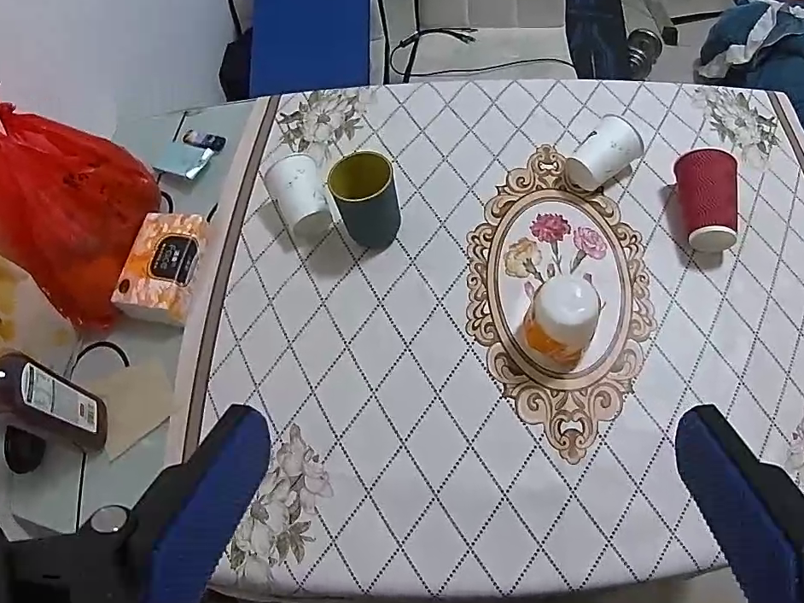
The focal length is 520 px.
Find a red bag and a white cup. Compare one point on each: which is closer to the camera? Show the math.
Red bag: pixel (55, 212), depth ≈ 48.2 cm
White cup: pixel (295, 196), depth ≈ 58.7 cm
Compare the depths: 48.2 < 58.7
Answer: red bag
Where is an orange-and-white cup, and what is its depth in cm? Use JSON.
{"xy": [559, 324], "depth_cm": 46.7}
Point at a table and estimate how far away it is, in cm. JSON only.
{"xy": [381, 446], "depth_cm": 49.6}
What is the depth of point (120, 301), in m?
0.526
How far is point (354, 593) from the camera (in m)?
0.417
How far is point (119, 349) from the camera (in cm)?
54.9
